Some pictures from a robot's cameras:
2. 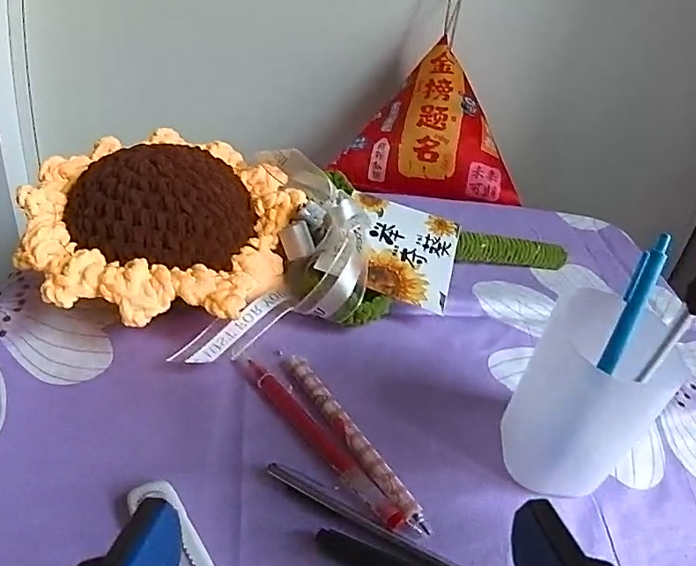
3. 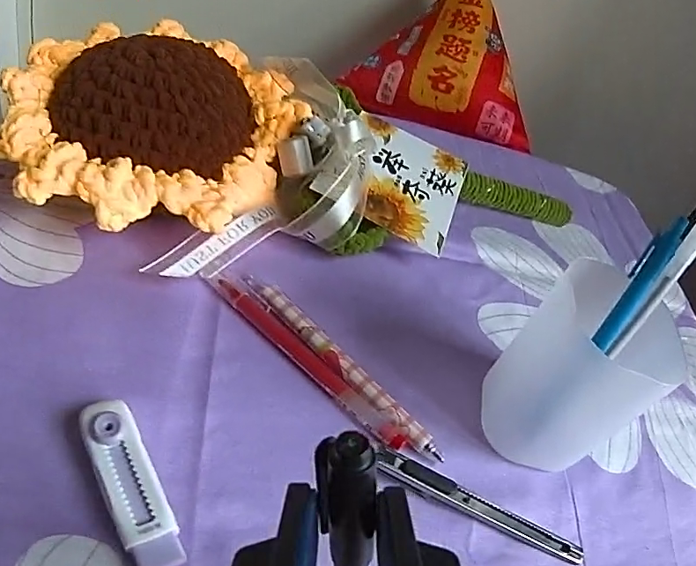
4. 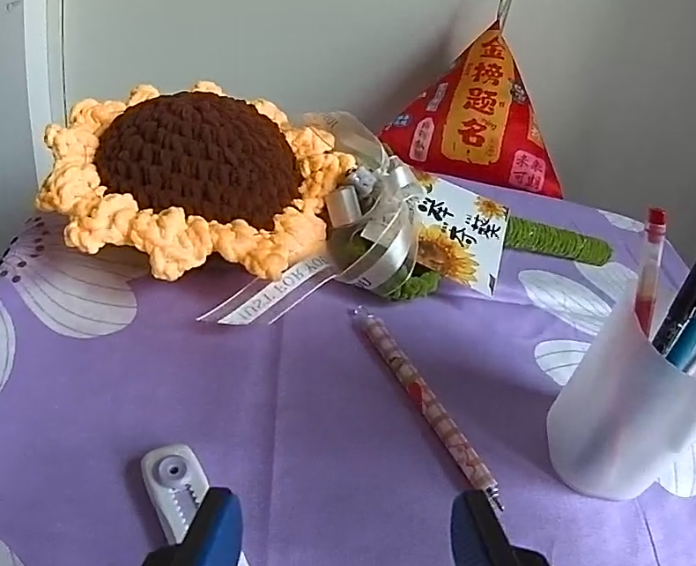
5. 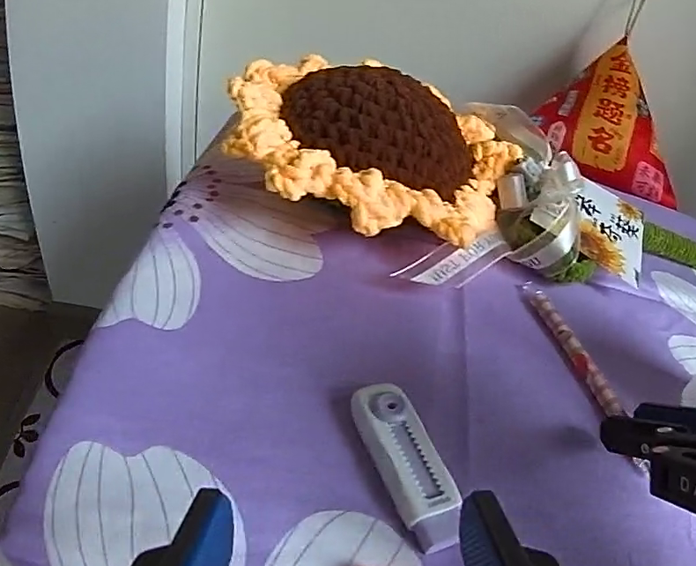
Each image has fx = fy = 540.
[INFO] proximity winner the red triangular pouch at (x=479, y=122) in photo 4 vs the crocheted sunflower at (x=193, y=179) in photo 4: the crocheted sunflower
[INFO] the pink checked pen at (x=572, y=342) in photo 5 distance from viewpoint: 0.293 metres
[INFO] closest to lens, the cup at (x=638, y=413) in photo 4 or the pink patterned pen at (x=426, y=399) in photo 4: the cup
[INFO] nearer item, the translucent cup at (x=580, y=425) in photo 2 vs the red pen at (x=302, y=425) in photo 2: the translucent cup
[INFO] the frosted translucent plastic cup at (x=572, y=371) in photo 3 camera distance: 0.215 metres
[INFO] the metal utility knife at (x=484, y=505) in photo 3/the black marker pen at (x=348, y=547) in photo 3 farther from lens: the metal utility knife
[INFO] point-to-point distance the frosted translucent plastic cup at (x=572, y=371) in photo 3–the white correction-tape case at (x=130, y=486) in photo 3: 0.190 metres
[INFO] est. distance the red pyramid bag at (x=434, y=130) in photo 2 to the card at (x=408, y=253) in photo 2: 0.225 metres
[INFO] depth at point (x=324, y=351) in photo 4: 0.289 metres
